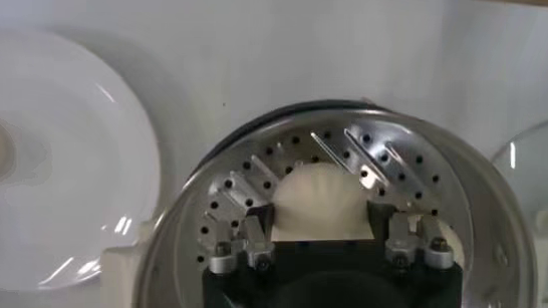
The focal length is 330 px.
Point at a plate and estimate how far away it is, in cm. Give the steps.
Pixel: (61, 181)
Edges: (75, 44), (75, 284)
Size in pixels = 284 - 44 = 240 px
Physical size ≈ 29.7 cm
Depth = focal length × physical size / size in pixels = 330 × 29.7 / 240 = 40.8 cm
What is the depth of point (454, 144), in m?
0.23
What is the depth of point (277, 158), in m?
0.29
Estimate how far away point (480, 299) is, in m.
0.31
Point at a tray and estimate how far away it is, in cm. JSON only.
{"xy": [391, 167], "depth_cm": 30.3}
